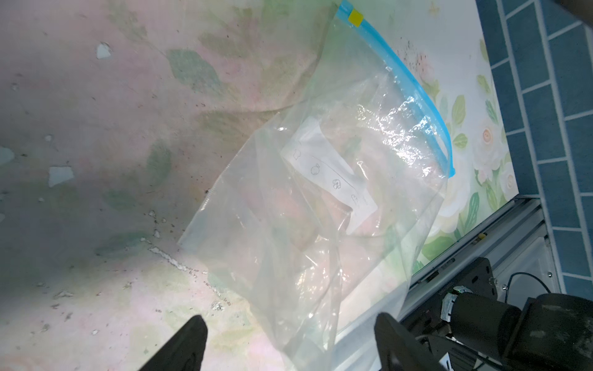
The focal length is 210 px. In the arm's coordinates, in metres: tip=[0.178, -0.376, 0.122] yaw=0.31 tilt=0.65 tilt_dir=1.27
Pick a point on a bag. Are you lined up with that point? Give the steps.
Bag: pixel (330, 187)
Spot straight below the gripper: (244, 262)
Gap right in the image ~ 0.091 m
Gap up in the image ~ 0.067 m
Image right, in the arm's axes = (cos(yaw), sin(yaw)) = (cos(0.31), sin(0.31)) = (0.952, 0.305)
Image up, in the arm's axes = (-sin(yaw), cos(yaw)) = (-0.305, 0.952)
Move = gap right * image right + gap up * image up = 0.091 * (0.952, 0.305) + 0.067 * (-0.305, 0.952) = (0.066, 0.092) m
Target = tip + move = (0.178, -0.376) + (0.066, 0.092) = (0.244, -0.284) m
Length of the move = sqrt(0.066**2 + 0.092**2) = 0.113 m
Lined up (within 0.02 m)? 0.113 >= 0.02, so no
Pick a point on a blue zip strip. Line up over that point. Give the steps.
Blue zip strip: pixel (367, 32)
Spot straight below the gripper: (244, 262)
Gap right in the image ~ 0.123 m
Gap up in the image ~ 0.220 m
Image right, in the arm's axes = (cos(yaw), sin(yaw)) = (cos(0.31), sin(0.31)) = (0.952, 0.305)
Image up, in the arm's axes = (-sin(yaw), cos(yaw)) = (-0.305, 0.952)
Move = gap right * image right + gap up * image up = 0.123 * (0.952, 0.305) + 0.220 * (-0.305, 0.952) = (0.050, 0.247) m
Target = tip + move = (0.178, -0.376) + (0.050, 0.247) = (0.228, -0.129) m
Length of the move = sqrt(0.050**2 + 0.247**2) = 0.252 m
Lined up before moving (within 0.02 m)? 0.252 >= 0.02, so no
